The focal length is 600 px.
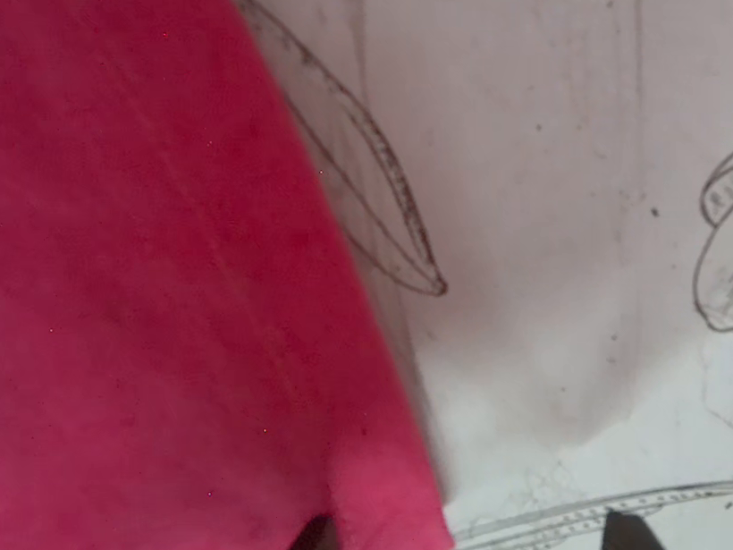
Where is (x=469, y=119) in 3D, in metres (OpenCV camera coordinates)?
(0.014, -0.020, 0.079)

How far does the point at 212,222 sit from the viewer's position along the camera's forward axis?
0.082 m

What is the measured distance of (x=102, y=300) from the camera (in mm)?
86

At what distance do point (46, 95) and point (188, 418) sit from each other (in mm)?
45

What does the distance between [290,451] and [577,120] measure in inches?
2.51

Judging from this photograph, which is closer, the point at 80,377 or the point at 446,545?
the point at 80,377

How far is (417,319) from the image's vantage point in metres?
0.093

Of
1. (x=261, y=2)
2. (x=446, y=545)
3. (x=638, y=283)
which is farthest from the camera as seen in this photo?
(x=446, y=545)

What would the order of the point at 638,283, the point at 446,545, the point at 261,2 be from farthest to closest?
1. the point at 446,545
2. the point at 638,283
3. the point at 261,2

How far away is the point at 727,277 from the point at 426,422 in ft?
0.182

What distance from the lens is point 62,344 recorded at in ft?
0.291

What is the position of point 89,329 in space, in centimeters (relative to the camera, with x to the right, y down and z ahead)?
(-3.5, 0.6, 8.8)

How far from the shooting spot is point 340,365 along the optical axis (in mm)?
93

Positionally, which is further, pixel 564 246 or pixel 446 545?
pixel 446 545

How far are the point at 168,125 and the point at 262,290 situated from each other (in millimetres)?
23

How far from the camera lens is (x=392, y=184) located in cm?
8.3

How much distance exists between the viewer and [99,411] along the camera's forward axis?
0.094m

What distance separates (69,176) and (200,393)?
0.033 meters

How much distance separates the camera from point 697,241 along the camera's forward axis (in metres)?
0.090

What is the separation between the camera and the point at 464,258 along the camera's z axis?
0.290 ft

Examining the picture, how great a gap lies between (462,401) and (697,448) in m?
0.050

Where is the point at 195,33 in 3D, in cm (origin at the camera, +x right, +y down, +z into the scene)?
(-1.9, -2.6, 7.1)

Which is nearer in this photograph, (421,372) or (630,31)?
(630,31)
